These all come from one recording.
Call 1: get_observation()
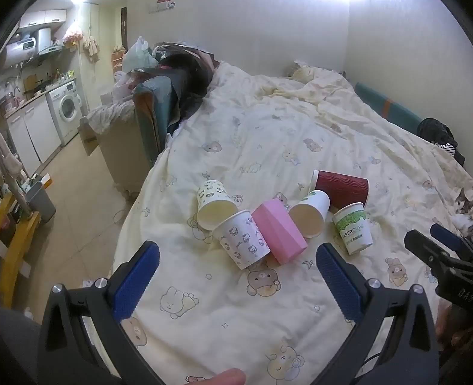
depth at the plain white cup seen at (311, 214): 295 millimetres
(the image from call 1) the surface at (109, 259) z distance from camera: 751 millimetres
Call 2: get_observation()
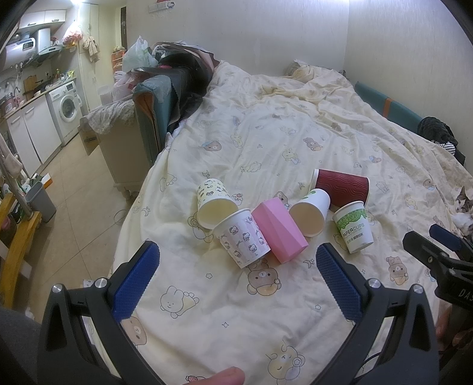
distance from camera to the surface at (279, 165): 468 millimetres
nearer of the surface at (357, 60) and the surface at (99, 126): The surface at (99, 126)
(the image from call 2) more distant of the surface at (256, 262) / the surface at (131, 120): The surface at (131, 120)
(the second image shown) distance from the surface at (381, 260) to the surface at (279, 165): 341 millimetres
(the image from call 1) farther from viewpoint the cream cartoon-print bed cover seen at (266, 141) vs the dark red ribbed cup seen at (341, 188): The cream cartoon-print bed cover
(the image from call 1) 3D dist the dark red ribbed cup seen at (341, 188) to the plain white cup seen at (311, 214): 112 millimetres
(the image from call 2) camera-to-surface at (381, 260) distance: 271 millimetres
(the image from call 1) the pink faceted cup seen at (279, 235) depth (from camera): 272 millimetres
